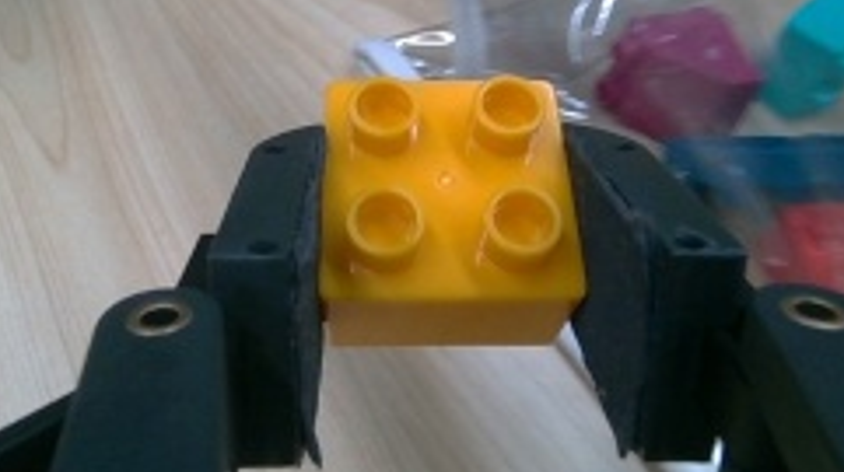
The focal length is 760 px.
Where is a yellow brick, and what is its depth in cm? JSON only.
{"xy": [450, 256], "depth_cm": 9.4}
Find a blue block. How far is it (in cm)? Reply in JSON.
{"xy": [831, 33], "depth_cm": 22.8}
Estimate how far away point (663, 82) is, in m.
0.22
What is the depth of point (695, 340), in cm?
7.4
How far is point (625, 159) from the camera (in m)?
0.09
